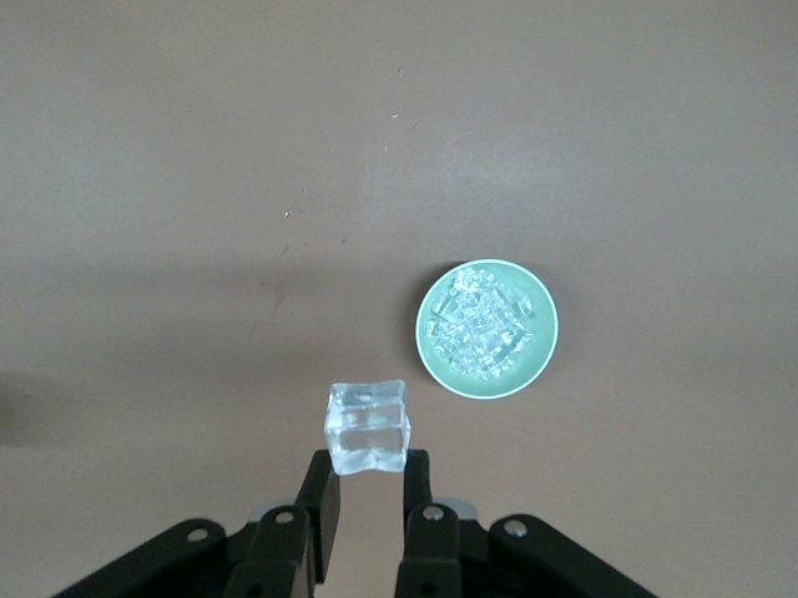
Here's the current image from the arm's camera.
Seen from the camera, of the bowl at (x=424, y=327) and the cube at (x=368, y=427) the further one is the bowl.
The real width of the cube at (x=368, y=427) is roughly three centimetres.
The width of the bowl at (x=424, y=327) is fourteen centimetres.
